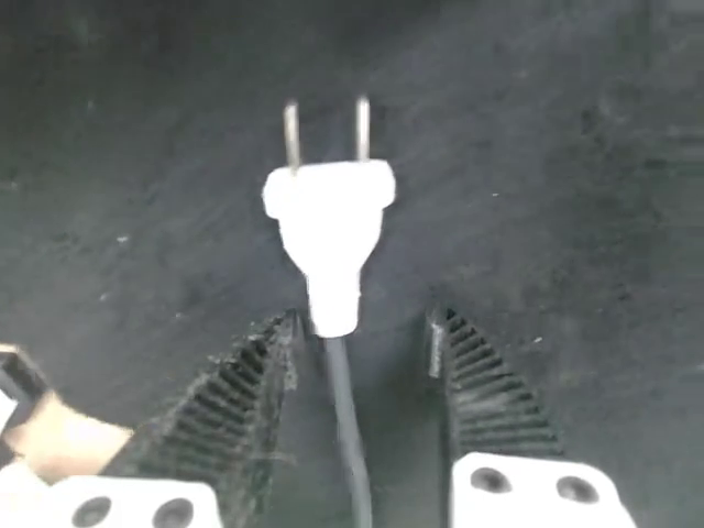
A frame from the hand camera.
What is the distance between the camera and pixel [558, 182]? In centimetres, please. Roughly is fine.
11 cm or so.
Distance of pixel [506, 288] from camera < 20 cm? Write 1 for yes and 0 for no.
1
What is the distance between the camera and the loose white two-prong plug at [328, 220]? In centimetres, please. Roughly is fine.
10 cm from the camera.
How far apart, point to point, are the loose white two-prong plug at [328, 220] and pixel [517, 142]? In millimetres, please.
About 43 mm, straight-line.
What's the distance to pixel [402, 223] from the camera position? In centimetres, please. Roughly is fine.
Its depth is about 11 cm.
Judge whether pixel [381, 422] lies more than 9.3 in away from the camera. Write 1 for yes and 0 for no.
0
